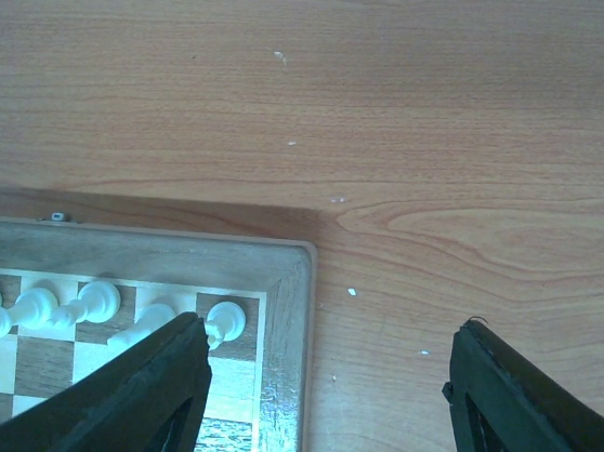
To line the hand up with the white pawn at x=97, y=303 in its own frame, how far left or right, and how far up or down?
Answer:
left 109 mm, down 59 mm
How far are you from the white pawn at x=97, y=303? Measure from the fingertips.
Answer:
148 mm
